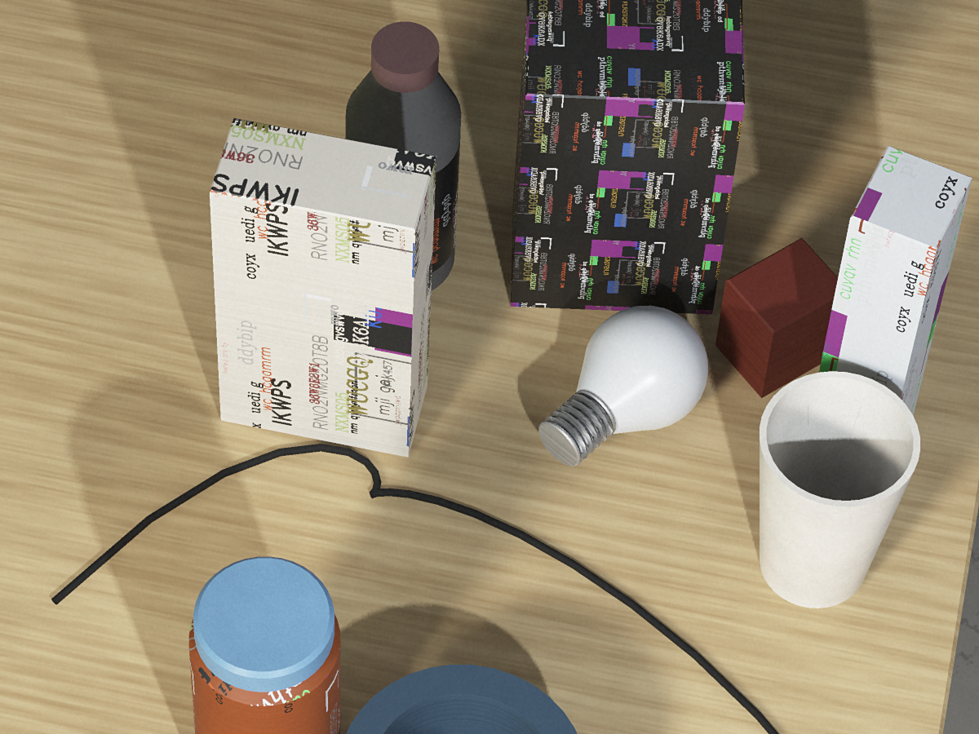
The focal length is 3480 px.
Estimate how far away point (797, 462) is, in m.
1.55
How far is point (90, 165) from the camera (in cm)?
168.3
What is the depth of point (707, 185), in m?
1.56
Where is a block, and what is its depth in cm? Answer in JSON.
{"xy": [777, 317], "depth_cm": 158.1}
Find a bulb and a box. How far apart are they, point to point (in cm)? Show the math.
Bulb: at (629, 382), depth ≈ 156.7 cm
Box: at (322, 285), depth ≈ 149.7 cm
Difference in the image plane ≈ 14.1 cm
Depth difference = 156.7 - 149.7 = 7.0 cm
Total distance = sqrt(difference in the image plane^2 + depth difference^2) = sqrt(14.1^2 + 7.0^2) = 15.7 cm
